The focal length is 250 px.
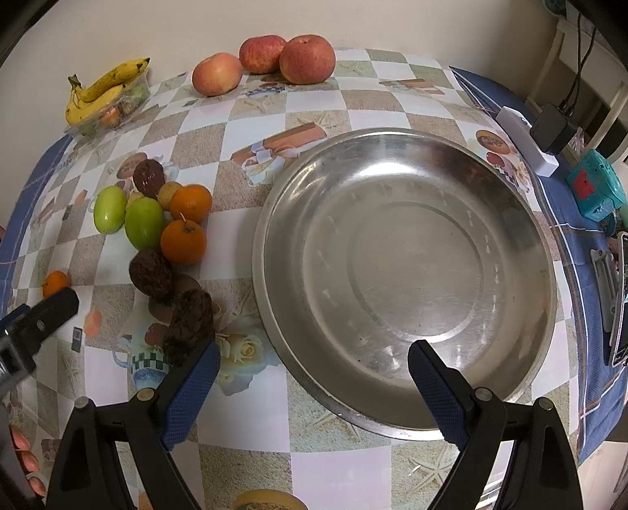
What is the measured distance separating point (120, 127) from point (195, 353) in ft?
1.431

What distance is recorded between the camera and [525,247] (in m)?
0.159

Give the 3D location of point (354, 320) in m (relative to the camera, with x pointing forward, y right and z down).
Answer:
(0.160, 0.027, 0.043)

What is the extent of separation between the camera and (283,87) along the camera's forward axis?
0.283 metres

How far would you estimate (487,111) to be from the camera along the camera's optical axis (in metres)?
0.277

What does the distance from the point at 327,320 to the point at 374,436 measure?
86mm

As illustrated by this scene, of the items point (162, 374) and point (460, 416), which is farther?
point (162, 374)

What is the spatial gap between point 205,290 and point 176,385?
0.362ft

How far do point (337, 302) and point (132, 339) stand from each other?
166 millimetres

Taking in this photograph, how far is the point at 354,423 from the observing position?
0.106m

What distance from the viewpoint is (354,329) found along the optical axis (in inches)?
6.21

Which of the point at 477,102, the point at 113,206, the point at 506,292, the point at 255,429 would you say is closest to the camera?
the point at 255,429

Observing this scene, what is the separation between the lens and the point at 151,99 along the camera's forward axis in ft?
1.069

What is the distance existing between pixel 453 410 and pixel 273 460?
0.124 m

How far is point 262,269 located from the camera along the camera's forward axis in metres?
0.143

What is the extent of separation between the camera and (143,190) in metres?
0.198

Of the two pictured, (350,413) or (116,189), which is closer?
(350,413)

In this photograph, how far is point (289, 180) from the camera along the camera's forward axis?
0.172 m

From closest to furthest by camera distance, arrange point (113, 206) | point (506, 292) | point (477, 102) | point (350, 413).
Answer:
point (350, 413)
point (506, 292)
point (113, 206)
point (477, 102)

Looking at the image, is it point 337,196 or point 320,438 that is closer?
point 320,438

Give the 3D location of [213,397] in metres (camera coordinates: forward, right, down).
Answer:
(0.140, -0.068, 0.095)

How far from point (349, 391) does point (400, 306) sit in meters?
0.069

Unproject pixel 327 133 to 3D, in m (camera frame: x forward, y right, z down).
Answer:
(0.228, 0.014, -0.121)
